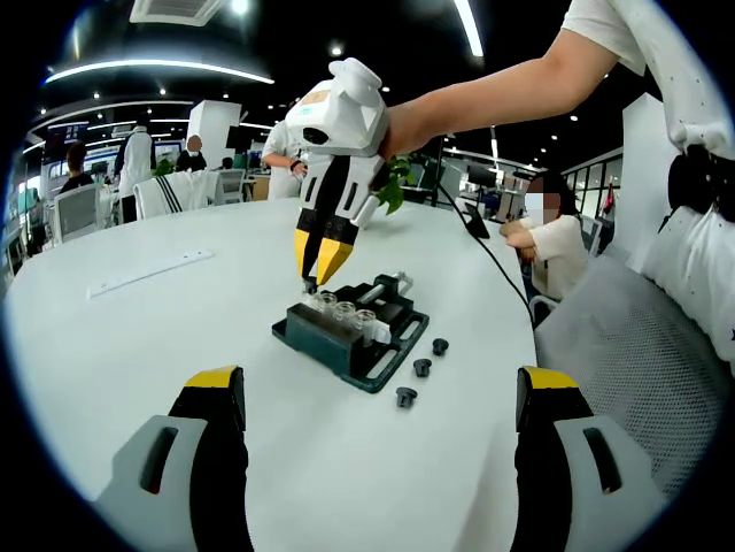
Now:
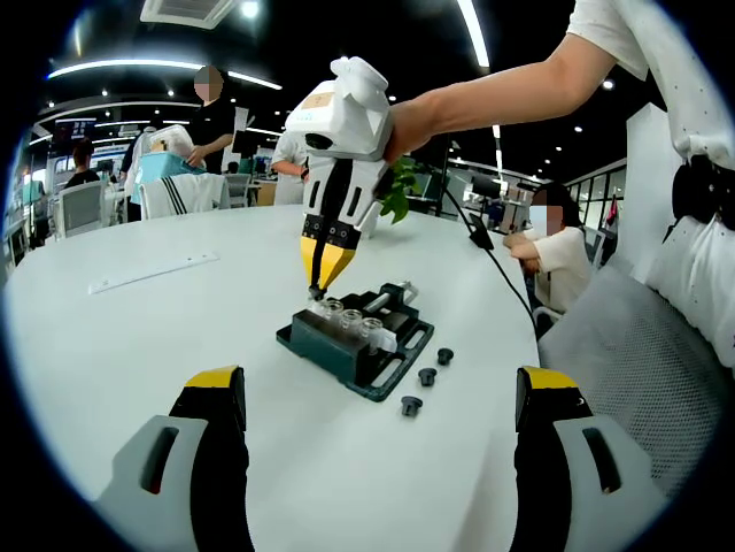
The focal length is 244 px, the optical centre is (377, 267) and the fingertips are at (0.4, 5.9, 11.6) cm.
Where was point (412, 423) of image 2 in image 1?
[408, 415]
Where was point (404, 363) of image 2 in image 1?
[399, 355]
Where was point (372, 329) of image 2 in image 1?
[366, 321]
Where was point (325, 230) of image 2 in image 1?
[320, 224]
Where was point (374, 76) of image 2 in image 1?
[368, 75]
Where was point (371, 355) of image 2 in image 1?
[365, 347]
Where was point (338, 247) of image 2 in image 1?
[334, 241]
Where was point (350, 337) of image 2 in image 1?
[344, 330]
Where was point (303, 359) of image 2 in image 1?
[298, 352]
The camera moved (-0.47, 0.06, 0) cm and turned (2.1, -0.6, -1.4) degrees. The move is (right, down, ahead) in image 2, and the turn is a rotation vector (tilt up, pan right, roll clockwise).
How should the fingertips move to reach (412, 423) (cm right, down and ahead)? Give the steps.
Same point in image 1: (408, 415)
Lens distortion: too large to triangulate
Estimated depth ≈ 17.2 cm
Right of the camera ≈ 3.0 cm
Down from the camera ≈ 13.0 cm
Offset = (right, down, depth) - fingertips = (3.0, 13.0, 17.2) - (0.4, 5.9, 11.6) = (2.6, 7.1, 5.6) cm
Between the fingers? no
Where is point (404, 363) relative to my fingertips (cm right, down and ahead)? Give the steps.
Same point in image 1: (399, 355)
Lens distortion: small
With the camera's turn undone = (399, 355) rotated by (-2.1, 0.6, 1.4) degrees = (400, 366)
Parallax in x = 400 - 404 = -4 px, too small to triangulate
Estimated depth ≈ 23.7 cm
Right of the camera ≈ 2.9 cm
Down from the camera ≈ 9.9 cm
Offset = (right, down, depth) - fingertips = (2.9, 9.9, 23.7) - (0.4, 5.9, 11.6) = (2.5, 4.0, 12.1) cm
Between the fingers? no
